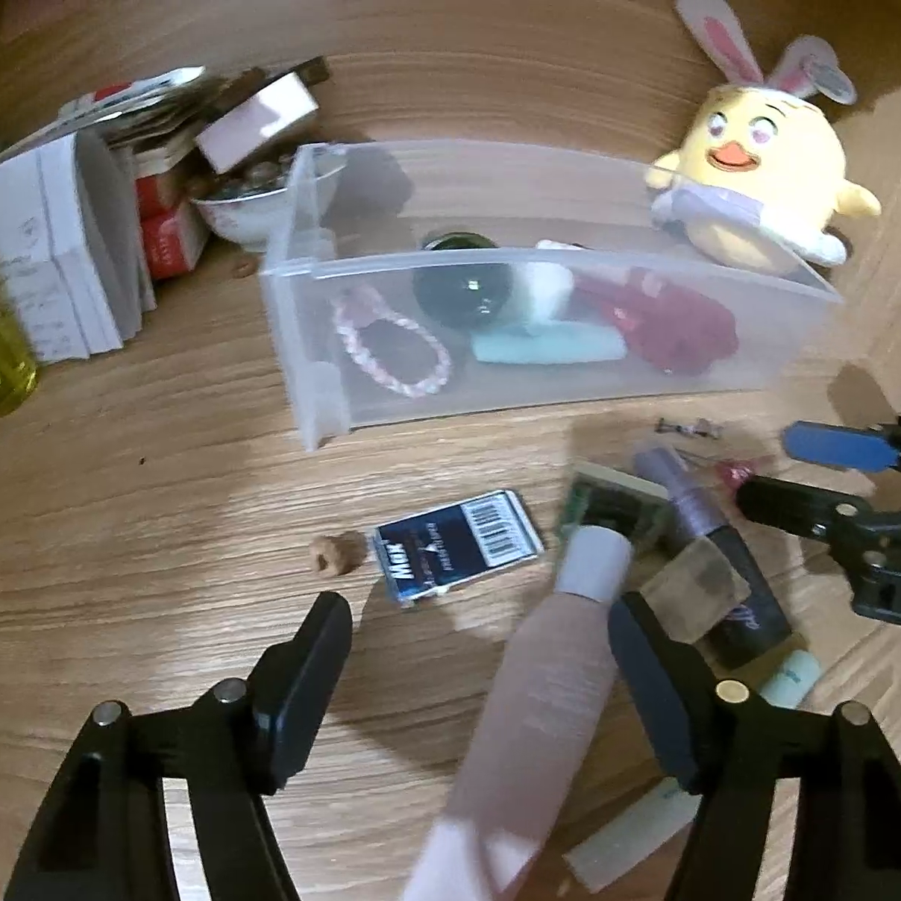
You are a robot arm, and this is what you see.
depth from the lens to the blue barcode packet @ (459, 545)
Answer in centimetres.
14.3 centimetres
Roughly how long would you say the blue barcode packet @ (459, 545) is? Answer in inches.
2.0 inches
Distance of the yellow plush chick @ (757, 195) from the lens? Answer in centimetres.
24.1 centimetres
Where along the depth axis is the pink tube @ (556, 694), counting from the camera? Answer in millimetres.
112 millimetres
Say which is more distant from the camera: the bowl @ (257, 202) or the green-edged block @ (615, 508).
the bowl
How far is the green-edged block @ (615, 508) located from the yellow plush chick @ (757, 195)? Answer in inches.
11.4 inches
